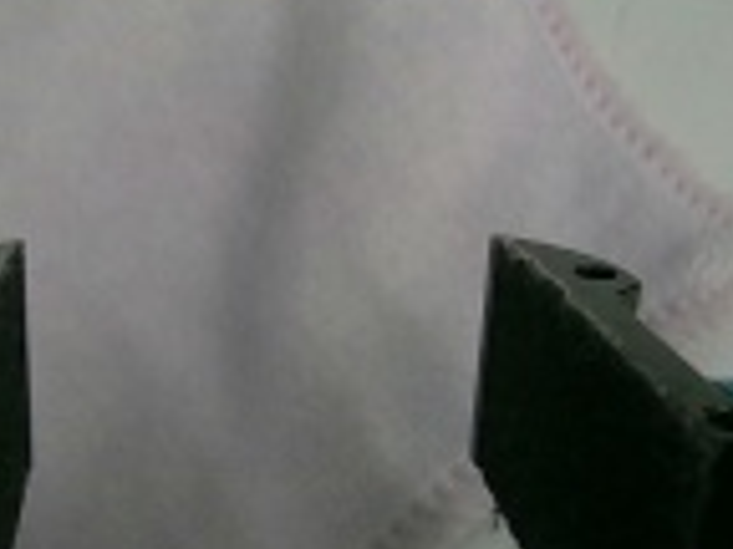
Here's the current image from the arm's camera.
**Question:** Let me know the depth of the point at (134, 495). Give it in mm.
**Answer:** 115 millimetres

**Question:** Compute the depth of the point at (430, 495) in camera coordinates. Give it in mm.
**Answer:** 120 millimetres

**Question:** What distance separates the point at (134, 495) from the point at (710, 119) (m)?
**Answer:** 0.083 metres

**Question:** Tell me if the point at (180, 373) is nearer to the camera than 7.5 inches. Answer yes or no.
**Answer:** yes

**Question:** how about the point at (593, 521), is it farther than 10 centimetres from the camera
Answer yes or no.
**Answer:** no

